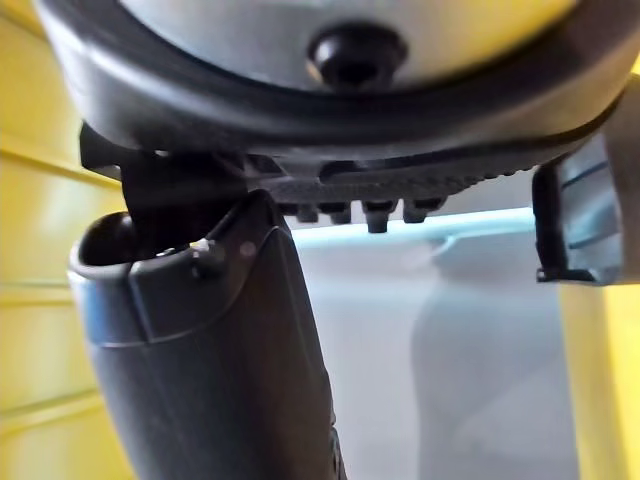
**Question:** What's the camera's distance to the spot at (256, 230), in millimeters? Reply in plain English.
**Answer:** In this image, the depth of the spot at (256, 230) is roughly 70 millimeters.

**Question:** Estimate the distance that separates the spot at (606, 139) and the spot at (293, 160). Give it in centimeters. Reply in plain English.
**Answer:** Straight-line distance, the spot at (606, 139) to the spot at (293, 160): 12 centimeters.

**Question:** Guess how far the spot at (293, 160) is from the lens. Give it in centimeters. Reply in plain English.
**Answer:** The estimated depth of the spot at (293, 160) from the camera is 6 centimeters.

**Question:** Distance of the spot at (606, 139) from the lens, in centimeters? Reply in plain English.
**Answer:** In camera coordinates, the spot at (606, 139) has a depth of 11 centimeters.

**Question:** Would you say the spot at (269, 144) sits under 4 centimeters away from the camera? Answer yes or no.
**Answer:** No

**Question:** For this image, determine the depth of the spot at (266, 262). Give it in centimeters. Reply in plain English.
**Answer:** The spot at (266, 262) appears at a camera distance of 7 centimeters.

